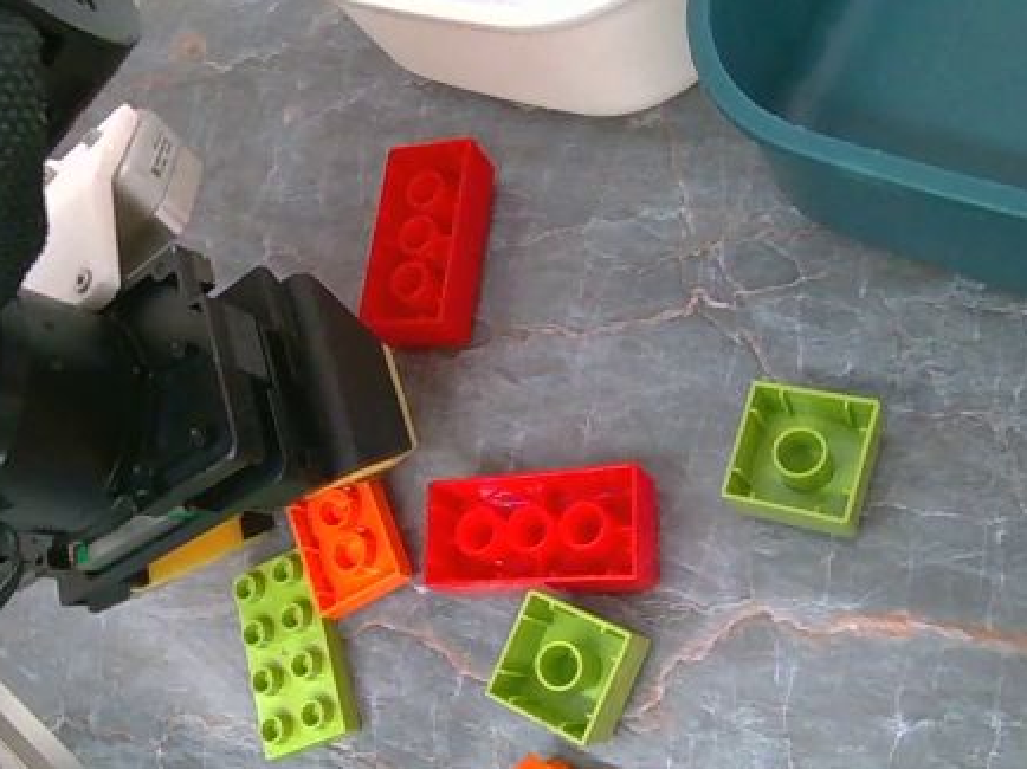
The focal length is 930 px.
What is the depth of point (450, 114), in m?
0.331
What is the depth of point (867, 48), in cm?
26.4
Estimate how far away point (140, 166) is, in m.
0.228
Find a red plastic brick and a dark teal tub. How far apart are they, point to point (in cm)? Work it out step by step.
Red plastic brick: at (420, 294), depth: about 29.3 cm
Dark teal tub: at (1004, 121), depth: about 24.4 cm
Gap across the image: about 16.2 cm
Depth gap = 29.3 - 24.4 = 4.9 cm
Distance = sqrt(gap across the image^2 + depth gap^2) = sqrt(16.2^2 + 4.9^2) = 16.9 cm
